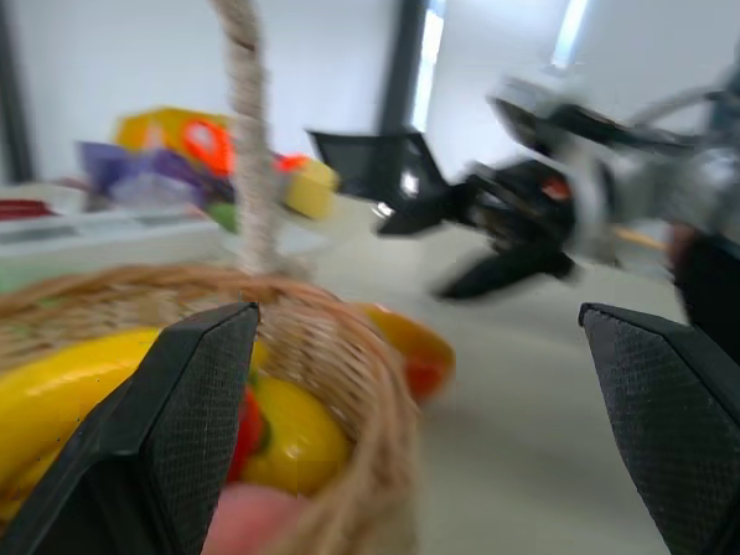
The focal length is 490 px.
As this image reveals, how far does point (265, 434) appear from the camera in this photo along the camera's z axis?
21.1cm

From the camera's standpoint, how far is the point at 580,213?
0.27 metres

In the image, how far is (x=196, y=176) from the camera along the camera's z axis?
607 millimetres

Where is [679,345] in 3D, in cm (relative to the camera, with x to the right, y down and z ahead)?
(4.6, 1.0, 7.2)

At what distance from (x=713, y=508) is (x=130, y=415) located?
0.07m

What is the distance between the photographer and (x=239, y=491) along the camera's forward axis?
0.598 feet

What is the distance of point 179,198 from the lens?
1.819 ft

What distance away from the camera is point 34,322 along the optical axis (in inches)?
8.69

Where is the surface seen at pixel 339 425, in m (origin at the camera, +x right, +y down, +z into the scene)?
(-0.015, 0.071, 0.235)

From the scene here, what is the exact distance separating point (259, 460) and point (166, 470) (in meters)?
0.15

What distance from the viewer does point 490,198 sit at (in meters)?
0.30

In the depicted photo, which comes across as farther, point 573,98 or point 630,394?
point 573,98

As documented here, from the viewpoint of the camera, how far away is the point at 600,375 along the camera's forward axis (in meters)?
0.10

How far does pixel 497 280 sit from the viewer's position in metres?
0.27

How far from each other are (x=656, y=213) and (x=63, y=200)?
55.1 centimetres

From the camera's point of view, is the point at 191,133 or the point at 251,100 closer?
the point at 251,100

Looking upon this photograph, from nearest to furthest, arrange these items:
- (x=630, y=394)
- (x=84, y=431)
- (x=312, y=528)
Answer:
(x=84, y=431) < (x=630, y=394) < (x=312, y=528)

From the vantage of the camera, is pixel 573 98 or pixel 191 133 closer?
pixel 573 98

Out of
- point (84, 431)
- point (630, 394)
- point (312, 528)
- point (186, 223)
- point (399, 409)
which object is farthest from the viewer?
point (186, 223)

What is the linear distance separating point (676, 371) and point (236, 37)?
18.5cm

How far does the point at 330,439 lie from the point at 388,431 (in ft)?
0.23

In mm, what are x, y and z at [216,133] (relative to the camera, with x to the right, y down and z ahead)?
(-202, -190, 651)

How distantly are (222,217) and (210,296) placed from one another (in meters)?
0.36
